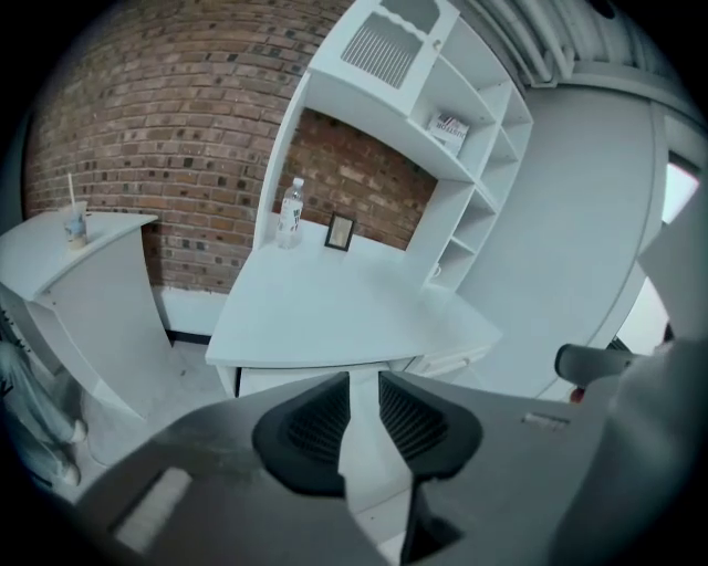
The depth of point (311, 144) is 21.5 inches.
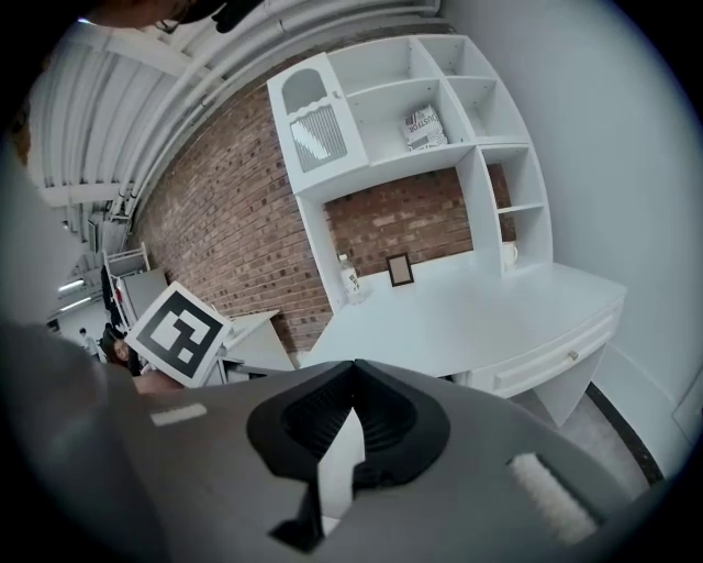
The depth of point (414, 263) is 34.0 inches.
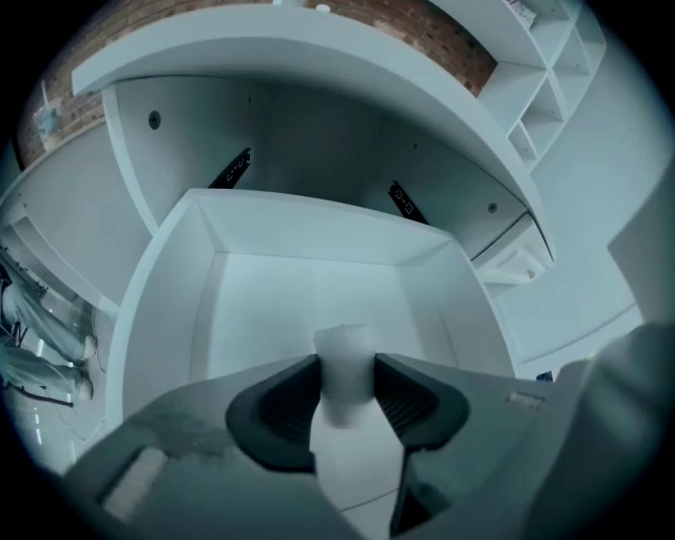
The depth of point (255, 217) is 5.4 inches.
